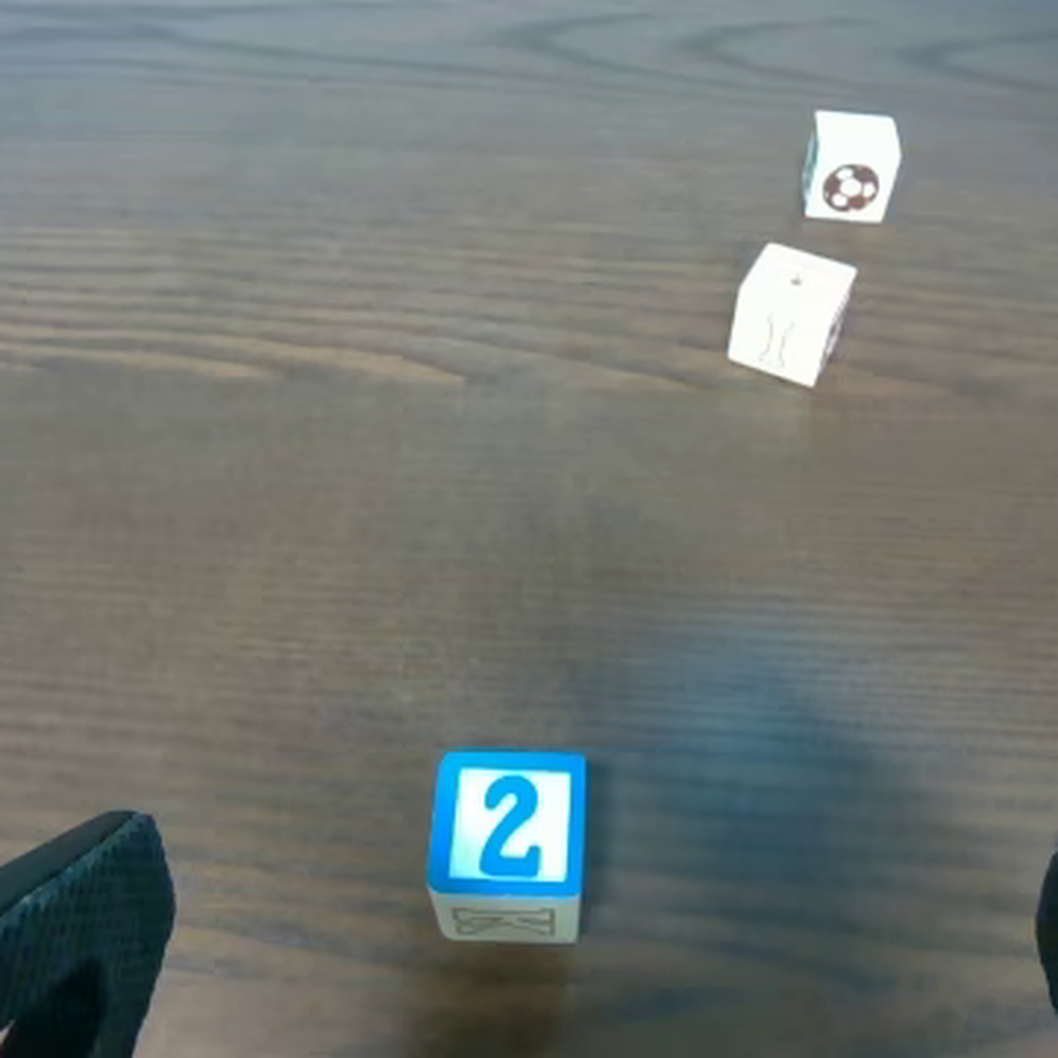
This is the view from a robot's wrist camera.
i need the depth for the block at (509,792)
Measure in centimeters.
Roughly 19.0 cm.

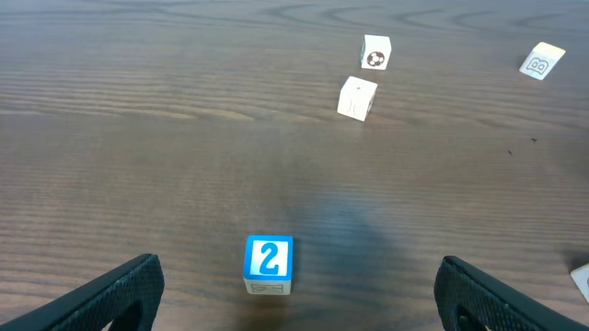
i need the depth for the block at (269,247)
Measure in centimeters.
Roughly 19.0 cm.

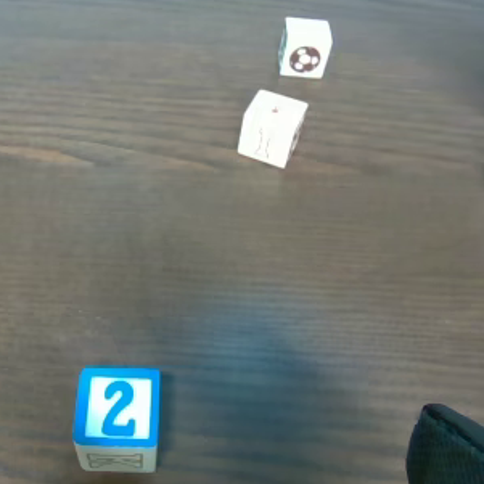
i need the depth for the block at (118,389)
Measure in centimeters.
Roughly 19.0 cm.

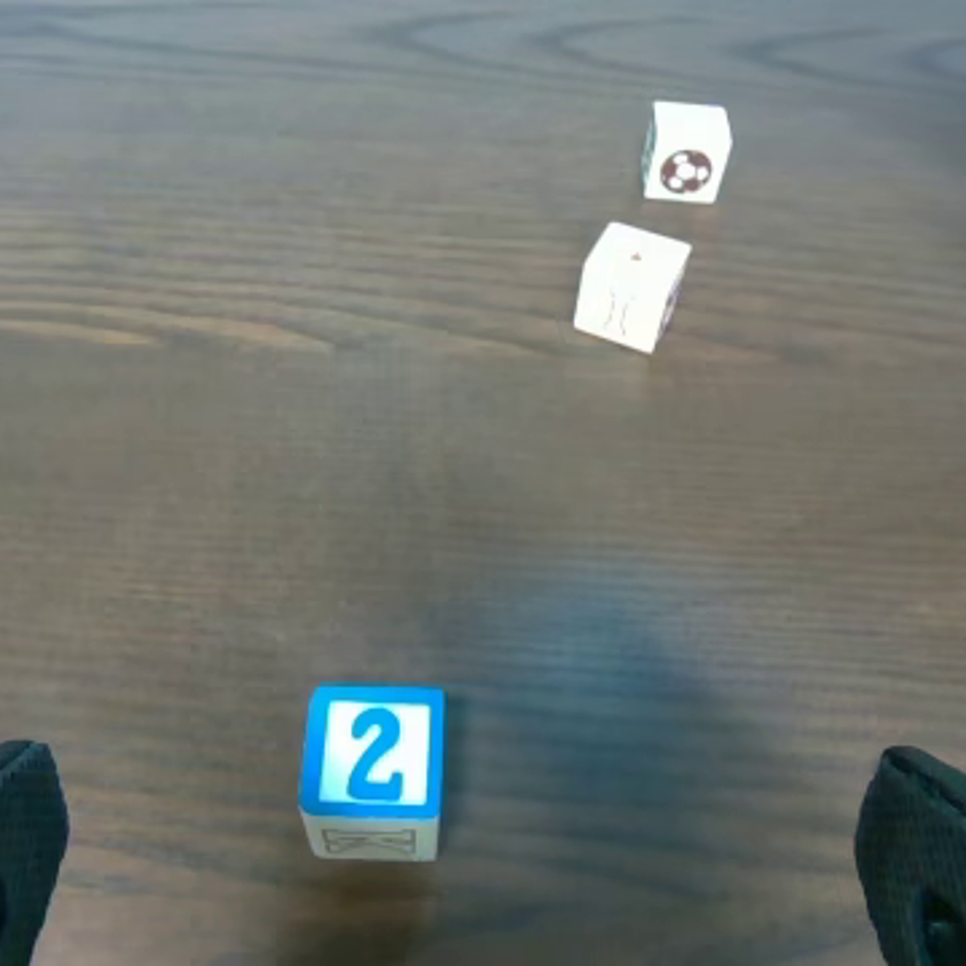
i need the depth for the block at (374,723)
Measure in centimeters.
Roughly 19.0 cm.

